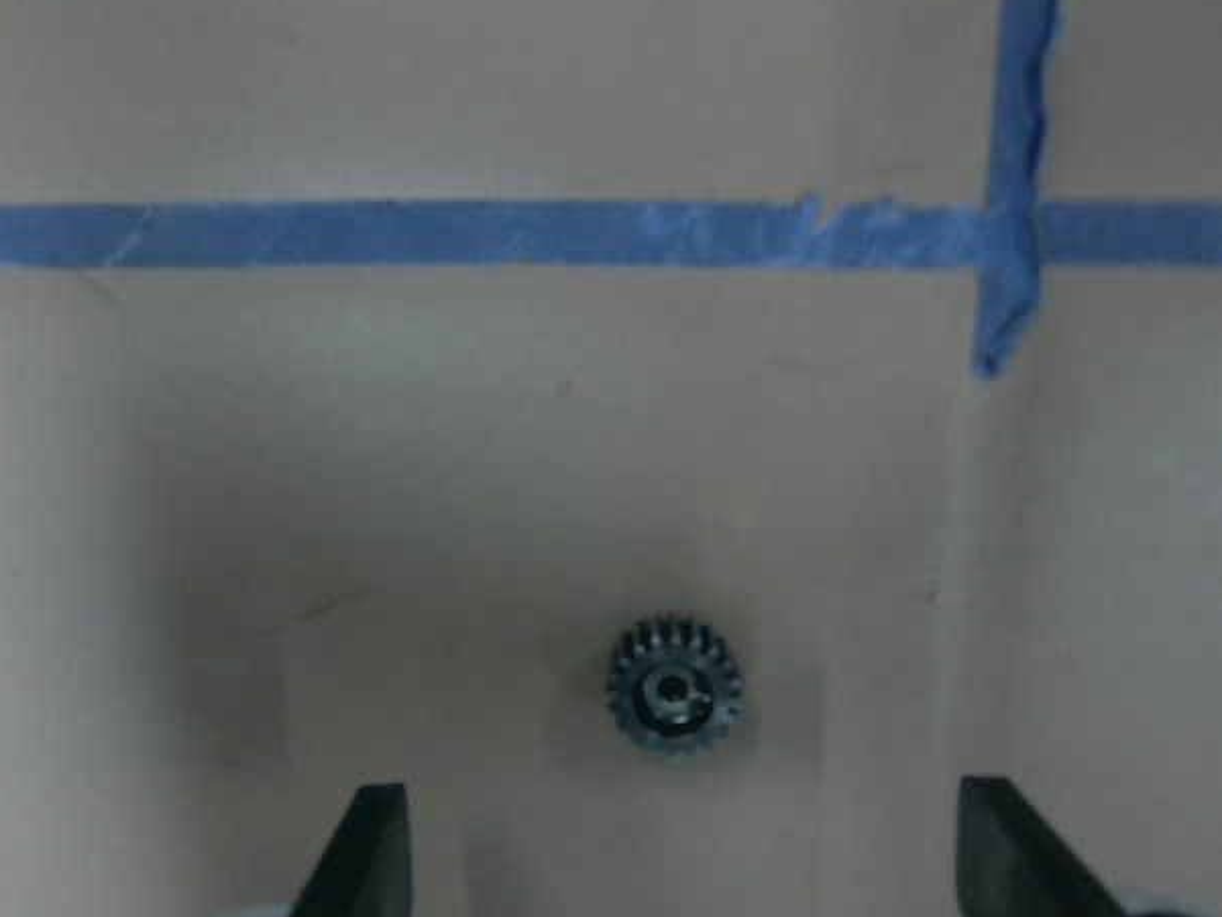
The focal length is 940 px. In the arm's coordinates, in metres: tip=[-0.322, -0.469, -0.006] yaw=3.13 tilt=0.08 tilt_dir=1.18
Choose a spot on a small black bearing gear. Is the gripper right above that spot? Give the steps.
Small black bearing gear: at (673, 677)
Going straight down, the gripper lands at: (676, 799)
Offset right in the image ~ -0.001 m
Offset up in the image ~ 0.023 m
Image right, in the arm's axes = (cos(yaw), sin(yaw)) = (cos(3.13), sin(3.13)) = (-1.000, 0.012)
Image up, in the arm's axes = (-sin(yaw), cos(yaw)) = (-0.012, -1.000)
Move = offset right * image right + offset up * image up = -0.001 * (-1.000, 0.012) + 0.023 * (-0.012, -1.000) = (0.001, -0.023) m
Goal = tip + move = (-0.322, -0.469) + (0.001, -0.023) = (-0.321, -0.492) m
Distance to move = sqrt(0.001**2 + (-0.023)**2) = 0.023 m
Lined up (within 0.02 m)? 0.023 >= 0.02, so no
